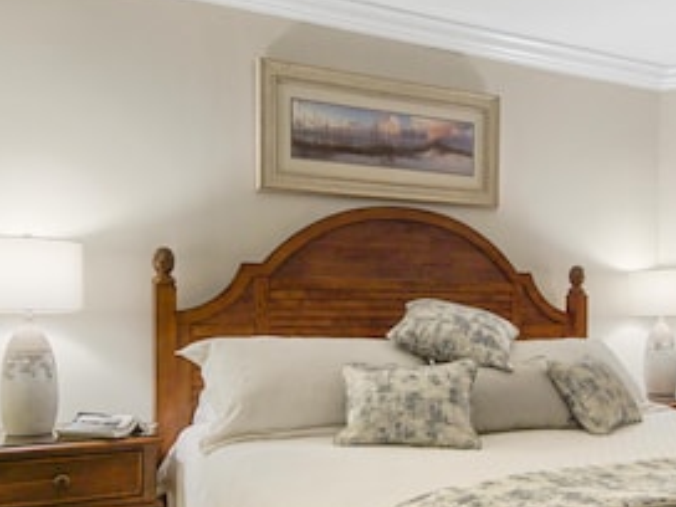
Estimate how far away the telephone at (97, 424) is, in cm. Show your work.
Edges: (55, 428), (152, 426)
Actual size across the line of sight: about 30.2 cm
Size in pixels = sqrt((152 - 55)^2 + (428 - 426)^2) = 97 px
Focal length: about 810 px
Depth = focal length * actual size / size in pixels = 810 * 30.2 / 97 = 252.2 cm
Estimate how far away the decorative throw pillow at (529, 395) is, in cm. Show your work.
Edges: (472, 422), (575, 422)
Actual size across the line of sight: about 33.8 cm
Size in pixels = 575 - 472 = 103 px
Depth = focal length * actual size / size in pixels = 810 * 33.8 / 103 = 265.8 cm
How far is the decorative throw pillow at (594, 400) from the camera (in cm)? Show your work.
Edges: (574, 358), (616, 430)
Actual size across the line of sight: about 28.3 cm
Size in pixels = sqrt((616 - 574)^2 + (430 - 358)^2) = 83 px
Depth = focal length * actual size / size in pixels = 810 * 28.3 / 83 = 276.2 cm
